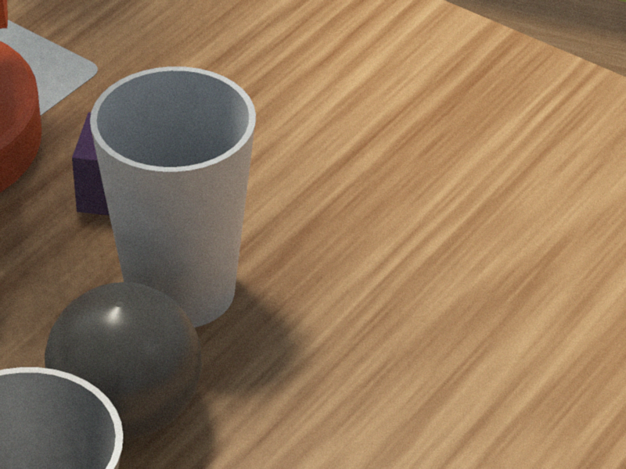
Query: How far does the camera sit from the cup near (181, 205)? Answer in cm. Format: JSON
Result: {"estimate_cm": 99.9}
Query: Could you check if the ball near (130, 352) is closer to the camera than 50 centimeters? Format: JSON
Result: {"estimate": false}
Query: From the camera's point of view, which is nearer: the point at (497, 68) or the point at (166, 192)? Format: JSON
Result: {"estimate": "point at (166, 192)"}
